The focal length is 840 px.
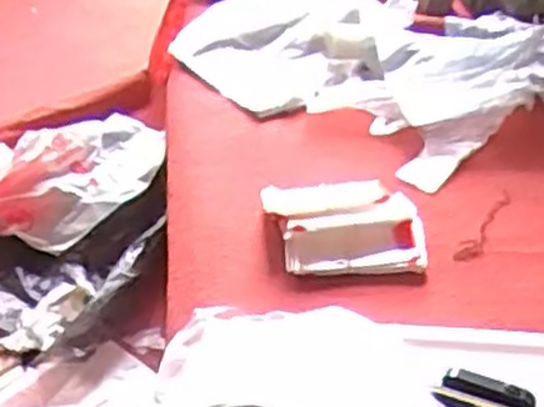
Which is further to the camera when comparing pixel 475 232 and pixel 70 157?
pixel 70 157

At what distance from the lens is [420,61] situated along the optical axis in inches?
37.66

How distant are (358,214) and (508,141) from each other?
251mm

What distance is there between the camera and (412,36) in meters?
0.99

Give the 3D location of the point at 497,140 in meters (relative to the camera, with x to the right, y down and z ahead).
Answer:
(0.252, -0.071, 0.923)

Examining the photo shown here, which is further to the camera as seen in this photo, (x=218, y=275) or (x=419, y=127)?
(x=419, y=127)

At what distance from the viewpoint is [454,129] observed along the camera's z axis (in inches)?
35.87

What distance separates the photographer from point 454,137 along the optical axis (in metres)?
0.91

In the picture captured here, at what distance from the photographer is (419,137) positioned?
911mm

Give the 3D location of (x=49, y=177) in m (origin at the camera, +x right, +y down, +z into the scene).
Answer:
(-0.270, -0.032, 1.065)

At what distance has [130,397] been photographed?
873mm

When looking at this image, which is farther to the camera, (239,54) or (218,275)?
(239,54)

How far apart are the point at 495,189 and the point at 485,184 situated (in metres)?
0.02

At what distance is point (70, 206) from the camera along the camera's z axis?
3.394 ft

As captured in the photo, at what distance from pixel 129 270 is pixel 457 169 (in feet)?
1.24

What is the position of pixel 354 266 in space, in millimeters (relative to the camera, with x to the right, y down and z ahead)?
(74, 57, 756)

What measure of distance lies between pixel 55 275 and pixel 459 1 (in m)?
0.68

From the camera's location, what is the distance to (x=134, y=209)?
1.04 metres

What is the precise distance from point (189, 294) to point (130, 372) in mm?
190

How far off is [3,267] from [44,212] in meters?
0.08

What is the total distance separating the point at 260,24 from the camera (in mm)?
1098

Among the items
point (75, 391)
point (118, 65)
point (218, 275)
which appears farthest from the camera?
point (118, 65)

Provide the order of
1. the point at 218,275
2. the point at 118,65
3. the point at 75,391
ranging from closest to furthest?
the point at 218,275, the point at 75,391, the point at 118,65
